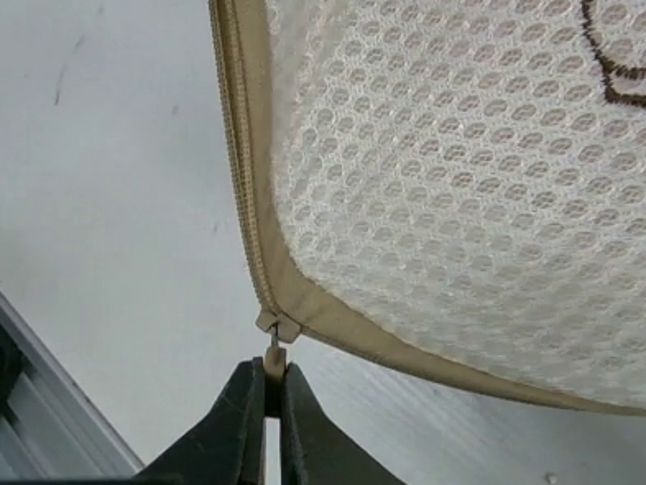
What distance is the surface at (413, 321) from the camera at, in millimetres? about 122mm
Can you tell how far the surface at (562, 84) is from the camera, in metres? about 0.108m
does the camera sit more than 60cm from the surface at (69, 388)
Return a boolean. false
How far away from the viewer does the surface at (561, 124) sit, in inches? about 4.3in
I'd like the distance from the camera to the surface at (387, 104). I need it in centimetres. about 11.8cm
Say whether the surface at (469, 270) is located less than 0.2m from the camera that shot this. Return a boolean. true
